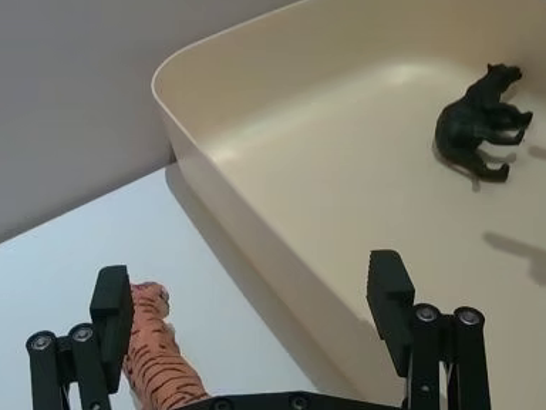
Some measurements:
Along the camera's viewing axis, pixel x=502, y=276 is 304 millimetres out.
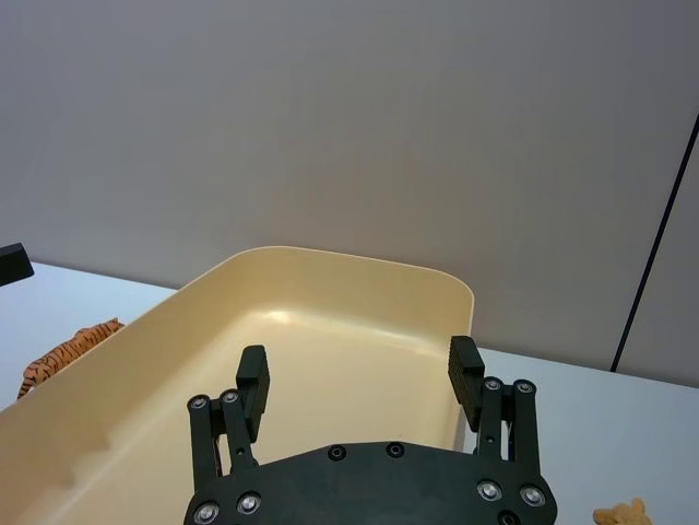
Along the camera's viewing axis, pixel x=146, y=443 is 328 millimetres out.
